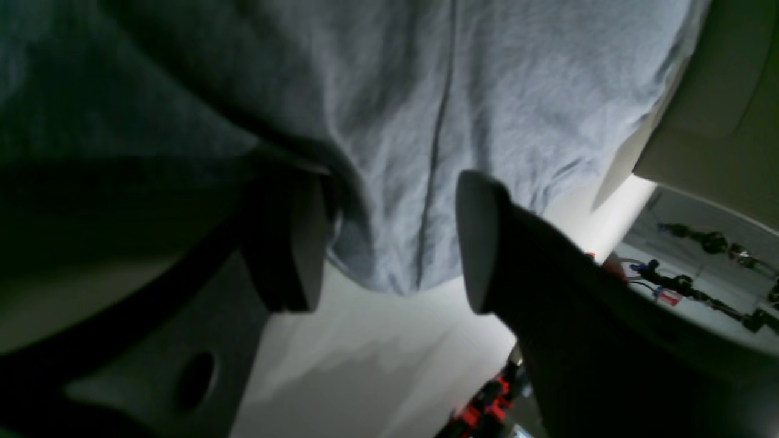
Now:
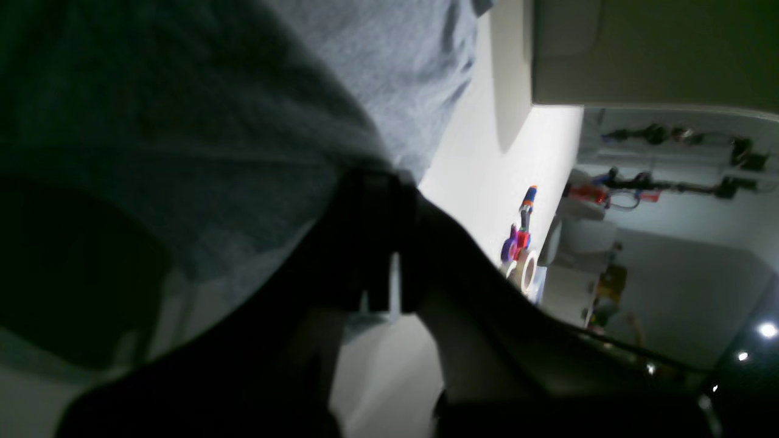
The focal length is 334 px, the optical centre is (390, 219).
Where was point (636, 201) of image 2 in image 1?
[654, 297]
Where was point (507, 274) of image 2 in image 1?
hidden
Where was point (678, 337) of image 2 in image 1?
out of view
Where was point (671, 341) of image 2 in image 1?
out of view
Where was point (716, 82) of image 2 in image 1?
out of view
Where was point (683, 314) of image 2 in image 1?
out of view
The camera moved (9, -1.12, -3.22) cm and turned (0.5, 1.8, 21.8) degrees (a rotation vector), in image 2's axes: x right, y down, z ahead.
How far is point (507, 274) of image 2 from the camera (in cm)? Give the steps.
In image 1: hidden, so can't triangulate
Depth by eye ≈ 74.9 cm
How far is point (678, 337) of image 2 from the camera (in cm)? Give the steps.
In image 1: out of view, so can't triangulate
Depth by eye ≈ 370.5 cm
